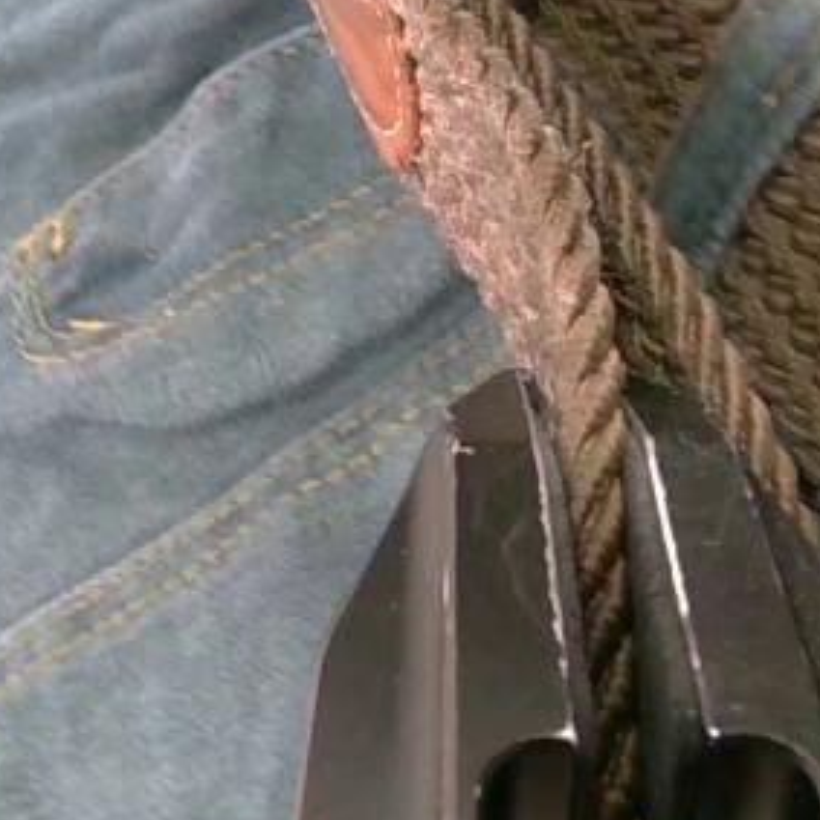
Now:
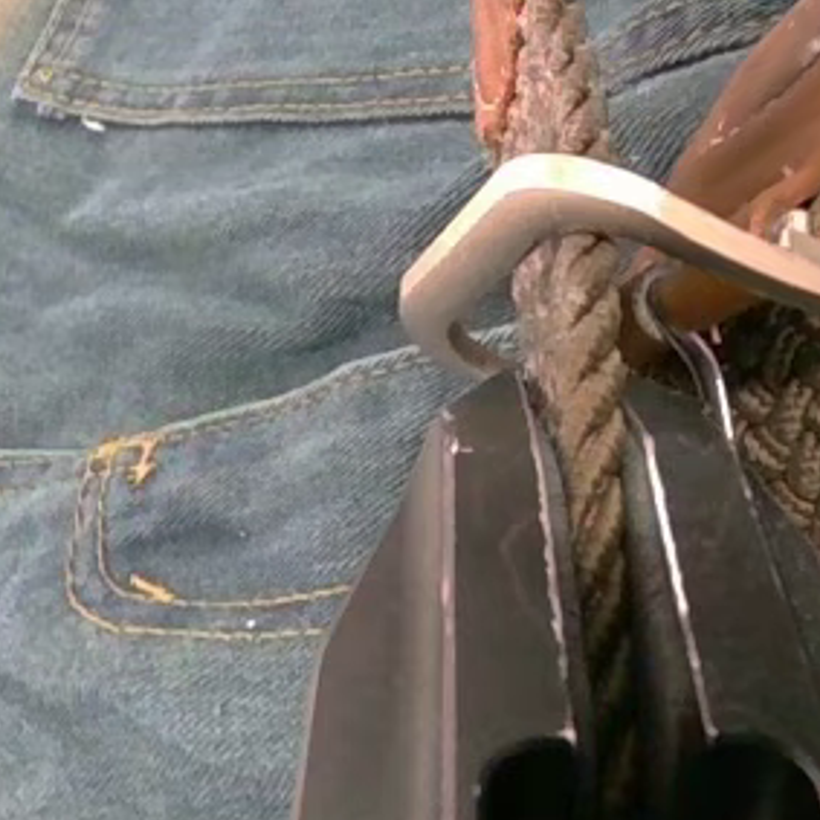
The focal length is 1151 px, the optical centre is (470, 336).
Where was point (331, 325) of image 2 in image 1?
[188, 66]
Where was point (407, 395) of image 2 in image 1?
[254, 91]
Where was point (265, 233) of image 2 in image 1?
[115, 15]
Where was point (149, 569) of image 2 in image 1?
[82, 311]
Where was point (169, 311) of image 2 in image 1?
[51, 110]
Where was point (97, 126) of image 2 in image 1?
out of view
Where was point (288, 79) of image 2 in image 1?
out of view
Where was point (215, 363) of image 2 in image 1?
[100, 134]
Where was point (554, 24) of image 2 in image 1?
moved
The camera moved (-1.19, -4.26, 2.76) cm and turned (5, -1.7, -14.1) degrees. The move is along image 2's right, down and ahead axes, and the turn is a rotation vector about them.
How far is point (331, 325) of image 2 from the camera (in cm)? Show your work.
Match in image 1: (188, 66)
Lens distortion: small
Corrected for the turn = (188, 66) rotated by (-5, 1.7, 14.1) degrees = (289, 116)
Shift in y = 116 - 325 = -209 px
Pixels from centre = 116 - 336 = -220 px
Depth = (focal length * move down - pixels from centre * move ahead) / shift = (1151 * (-4.26) - (-220) * 2.76) / (-209) = (-4903.26 - (-607.2)) / (-209) = -4296.06 / (-209) = 20.6 cm
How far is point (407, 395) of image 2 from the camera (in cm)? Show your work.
Match in image 1: (254, 91)
Lens distortion: small
Corrected for the turn = (254, 91) rotated by (-5, 1.7, 14.1) degrees = (345, 154)
Shift in y = 154 - 395 = -241 px
Pixels from centre = 154 - 336 = -182 px
Depth = (focal length * move down - pixels from centre * move ahead) / shift = (1151 * (-4.26) - (-182) * 2.76) / (-241) = (-4903.26 - (-502.32)) / (-241) = -4400.94 / (-241) = 18.3 cm
